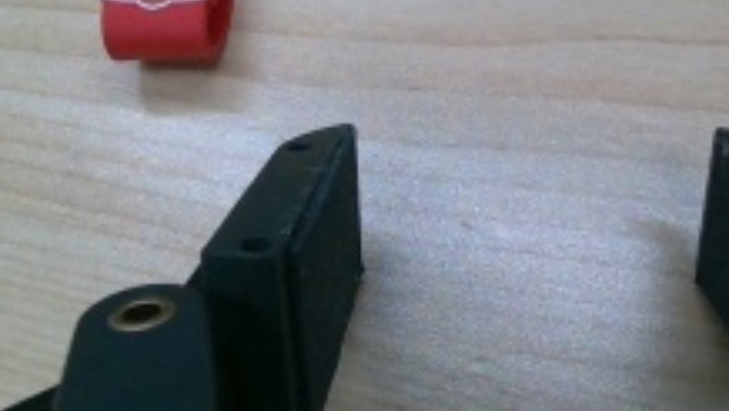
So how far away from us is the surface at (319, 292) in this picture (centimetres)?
Approx. 7.8 cm.

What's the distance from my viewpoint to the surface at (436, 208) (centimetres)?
Approx. 11.5 cm.

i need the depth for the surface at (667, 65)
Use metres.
Approx. 0.122 m.

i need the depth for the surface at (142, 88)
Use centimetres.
Approx. 13.2 cm.

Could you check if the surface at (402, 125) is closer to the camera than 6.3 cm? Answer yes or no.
No.

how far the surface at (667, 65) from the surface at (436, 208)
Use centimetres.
Approx. 4.9 cm.

